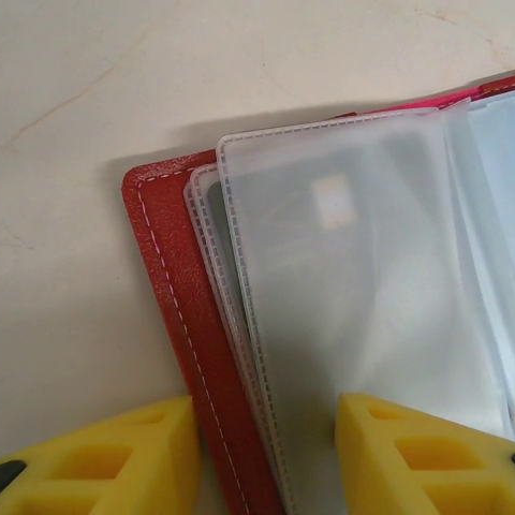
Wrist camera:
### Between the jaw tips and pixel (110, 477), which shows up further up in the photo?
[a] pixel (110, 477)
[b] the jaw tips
[b] the jaw tips

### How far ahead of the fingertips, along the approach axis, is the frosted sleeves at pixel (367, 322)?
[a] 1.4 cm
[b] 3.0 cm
[a] 1.4 cm

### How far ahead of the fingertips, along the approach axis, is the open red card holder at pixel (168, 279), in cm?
1.1 cm.

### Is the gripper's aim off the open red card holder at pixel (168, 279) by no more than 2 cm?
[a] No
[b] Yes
[a] No

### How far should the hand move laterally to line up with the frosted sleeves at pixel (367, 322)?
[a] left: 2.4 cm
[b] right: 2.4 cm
[b] right: 2.4 cm

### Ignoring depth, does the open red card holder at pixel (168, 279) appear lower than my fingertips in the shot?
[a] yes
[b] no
[b] no

